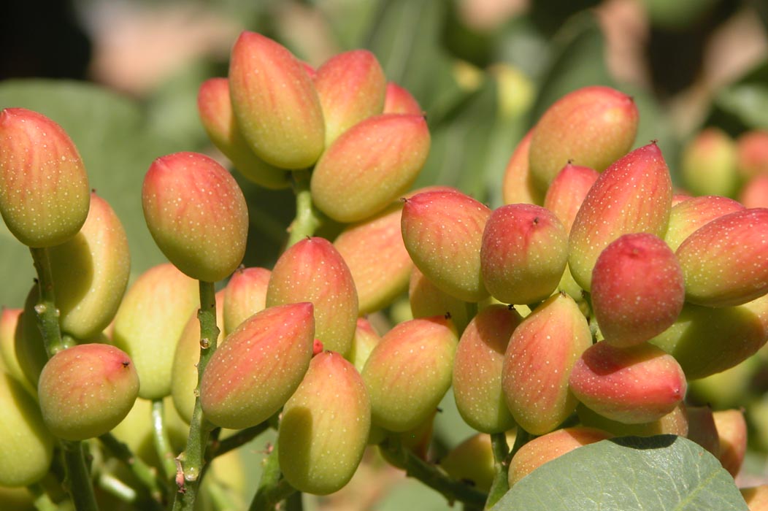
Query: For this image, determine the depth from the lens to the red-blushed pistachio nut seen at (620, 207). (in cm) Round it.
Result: 22
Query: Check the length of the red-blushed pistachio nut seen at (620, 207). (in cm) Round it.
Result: 2
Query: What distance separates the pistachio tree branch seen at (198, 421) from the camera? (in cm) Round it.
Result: 23
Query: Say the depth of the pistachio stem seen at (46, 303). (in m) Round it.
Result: 0.24
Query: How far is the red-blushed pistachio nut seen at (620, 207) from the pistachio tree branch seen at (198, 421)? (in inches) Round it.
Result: 3
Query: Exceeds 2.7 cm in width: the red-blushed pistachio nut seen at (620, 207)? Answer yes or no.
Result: No
